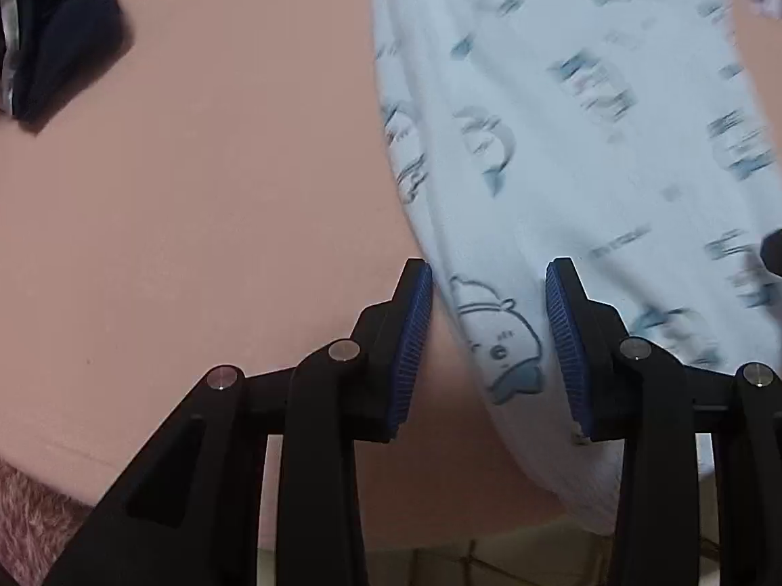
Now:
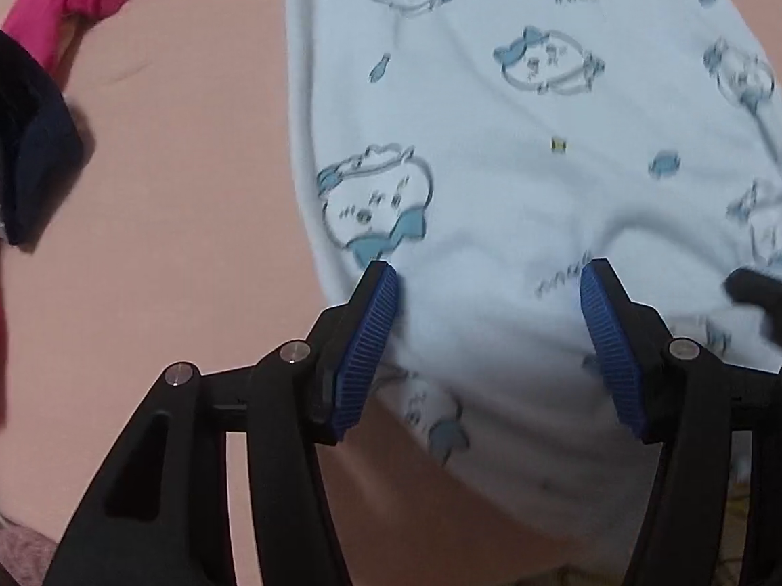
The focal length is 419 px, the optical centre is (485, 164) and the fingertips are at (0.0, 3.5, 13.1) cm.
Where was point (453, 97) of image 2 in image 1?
[515, 92]
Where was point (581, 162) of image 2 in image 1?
[606, 175]
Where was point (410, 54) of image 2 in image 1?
[481, 45]
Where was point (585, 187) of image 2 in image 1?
[613, 194]
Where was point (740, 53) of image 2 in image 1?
[747, 126]
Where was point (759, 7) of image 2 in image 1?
[768, 89]
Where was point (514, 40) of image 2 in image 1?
[568, 58]
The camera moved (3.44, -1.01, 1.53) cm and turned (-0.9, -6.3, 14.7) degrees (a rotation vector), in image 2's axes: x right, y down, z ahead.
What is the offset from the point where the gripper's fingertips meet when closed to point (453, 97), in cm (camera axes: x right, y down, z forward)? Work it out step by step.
Match in image 1: (515, 92)
Lens distortion: small
With the camera's turn undone = (515, 92) rotated by (0.9, 6.3, -14.7) degrees = (541, 73)
Disparity in x = 541 - 453 = 88 px
Pixels from centre = 541 - 485 = 56 px
Depth = (focal length * move right - pixels from centre * move ahead) / disparity = (419 * 3.44 - 56 * 1.53) / 88 = (1441.36 - 85.68) / 88 = 1355.68 / 88 = 15.4 cm
Right of the camera = (x - centre x) * depth / focal length = (453 - 485) * 15.4 / 419 = -1.2 cm
Down from the camera = (y - centre y) * depth / focal length = (97 - 164) * 15.4 / 419 = -2.5 cm
From the fingertips = (right, down, depth) - fingertips = (-1.2, -2.5, 15.4) - (0.0, 3.5, 13.1) = (-1.2, -6.0, 2.3) cm
Between the fingers? no
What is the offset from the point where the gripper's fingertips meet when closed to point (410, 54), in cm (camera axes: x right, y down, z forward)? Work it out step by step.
Match in image 1: (481, 45)
Lens distortion: small
With the camera's turn undone = (481, 45) rotated by (0.9, 6.3, -14.7) degrees = (496, 37)
Disparity in x = 496 - 410 = 86 px
Pixels from centre = 496 - 485 = 11 px
Depth = (focal length * move right - pixels from centre * move ahead) / disparity = (419 * 3.44 - 11 * 1.53) / 86 = (1441.36 - 16.83) / 86 = 1424.53 / 86 = 16.6 cm
Right of the camera ~ -3.1 cm
Down from the camera ~ -4.5 cm
From the fingertips = (right, down, depth) - fingertips = (-3.1, -4.5, 16.6) - (0.0, 3.5, 13.1) = (-3.1, -8.0, 3.5) cm
Between the fingers? no
